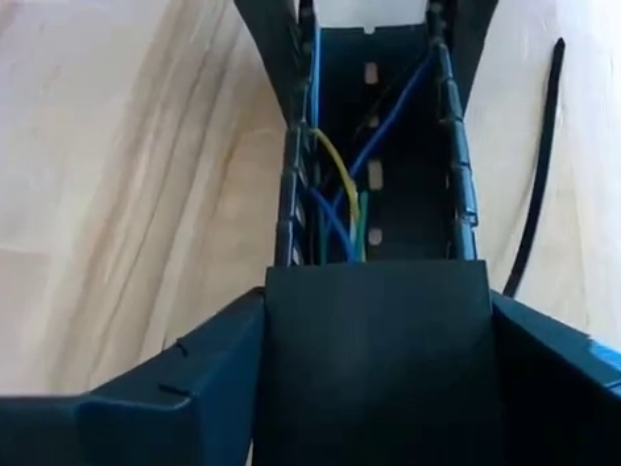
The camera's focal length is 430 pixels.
<question>how should u move the fingers to reach the plain black plastic strip seen at (549,116) (side, height, depth)
(A) left 6.6 centimetres / up 4.2 centimetres / forward 6.8 centimetres
(B) left 6.6 centimetres / down 4.2 centimetres / forward 6.8 centimetres
(C) right 6.6 centimetres / up 4.2 centimetres / forward 6.8 centimetres
(D) right 6.6 centimetres / down 4.2 centimetres / forward 6.8 centimetres</question>
<answer>C</answer>
